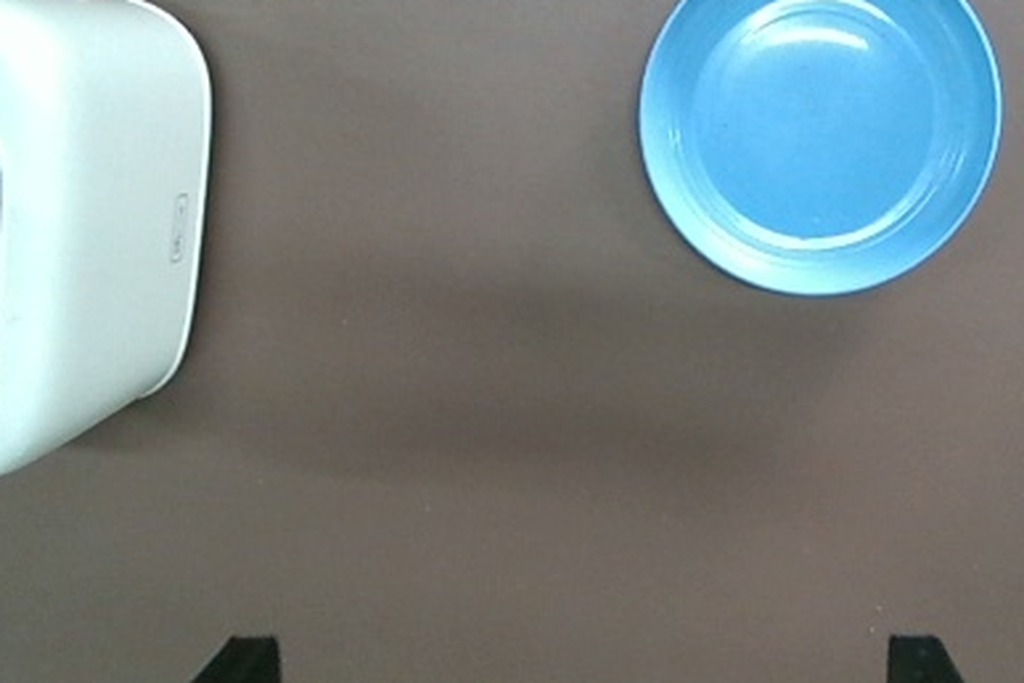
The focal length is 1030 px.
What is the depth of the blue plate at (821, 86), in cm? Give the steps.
Actual size: about 19.7 cm
Edges: (641, 112), (998, 112)
Size in pixels = 998 - 641 = 357 px
Distance from the camera = focal length * actual size / size in pixels = 1030 * 19.7 / 357 = 56.8 cm
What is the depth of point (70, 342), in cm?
47.0
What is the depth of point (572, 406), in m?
0.624
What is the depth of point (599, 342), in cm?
61.6
